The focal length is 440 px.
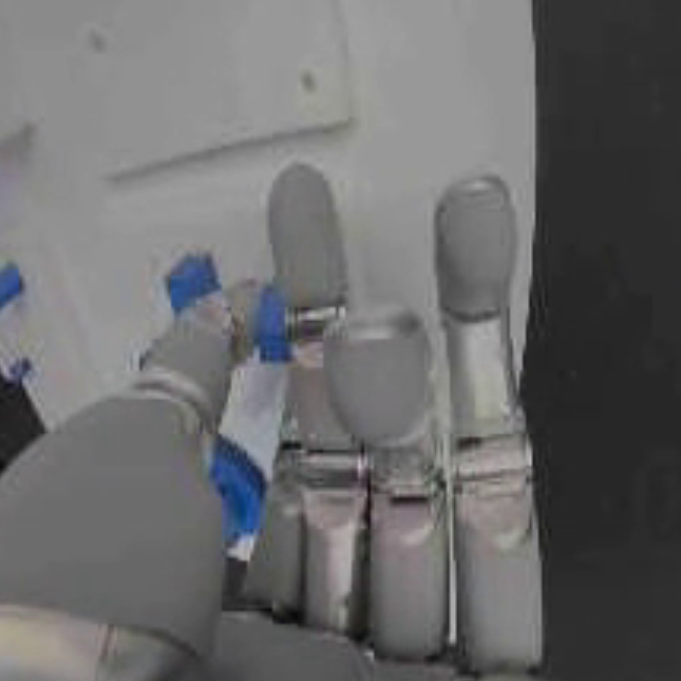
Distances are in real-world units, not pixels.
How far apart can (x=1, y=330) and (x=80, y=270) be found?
0.143m

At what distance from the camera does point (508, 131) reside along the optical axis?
0.111 m

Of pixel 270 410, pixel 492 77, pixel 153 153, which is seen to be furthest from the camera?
pixel 270 410

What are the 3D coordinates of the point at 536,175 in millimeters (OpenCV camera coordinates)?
(56, -36, 114)

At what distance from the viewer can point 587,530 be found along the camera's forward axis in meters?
0.163

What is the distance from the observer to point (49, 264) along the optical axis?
20.6 cm

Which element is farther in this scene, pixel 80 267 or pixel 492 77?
pixel 80 267

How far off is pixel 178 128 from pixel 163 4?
3.5cm

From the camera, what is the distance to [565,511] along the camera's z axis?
163 millimetres

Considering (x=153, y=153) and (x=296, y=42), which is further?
(x=153, y=153)

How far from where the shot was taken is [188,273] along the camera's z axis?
0.488 feet

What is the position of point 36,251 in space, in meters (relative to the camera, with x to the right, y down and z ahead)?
(-0.174, -0.045, 0.204)

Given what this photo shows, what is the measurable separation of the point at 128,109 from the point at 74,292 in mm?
116

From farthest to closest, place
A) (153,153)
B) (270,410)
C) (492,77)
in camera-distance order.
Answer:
(270,410) → (153,153) → (492,77)

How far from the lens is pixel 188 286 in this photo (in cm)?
14.9

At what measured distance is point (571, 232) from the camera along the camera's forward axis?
11.7cm

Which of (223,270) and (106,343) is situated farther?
(106,343)

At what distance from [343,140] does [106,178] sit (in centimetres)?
10.7

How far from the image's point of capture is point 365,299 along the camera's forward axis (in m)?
0.149

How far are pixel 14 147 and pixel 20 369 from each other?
14.8 cm

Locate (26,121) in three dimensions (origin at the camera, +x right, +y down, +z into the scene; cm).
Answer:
(-14.3, -8.8, 15.6)

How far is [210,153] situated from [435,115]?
0.255 feet

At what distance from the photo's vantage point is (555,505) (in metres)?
0.163
